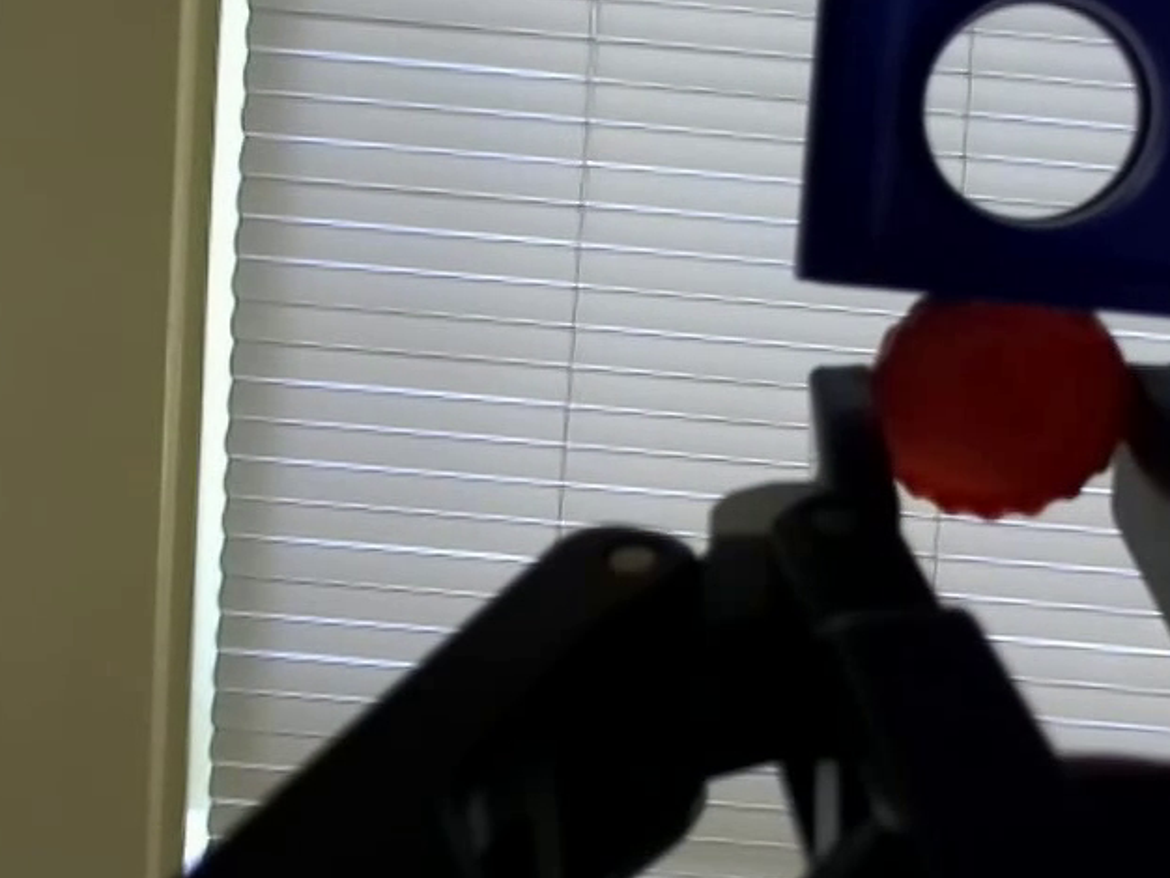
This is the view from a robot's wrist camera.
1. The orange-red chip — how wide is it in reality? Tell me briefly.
1.1 in or so.
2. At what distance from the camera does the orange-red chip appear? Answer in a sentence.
The depth is 6.2 in.
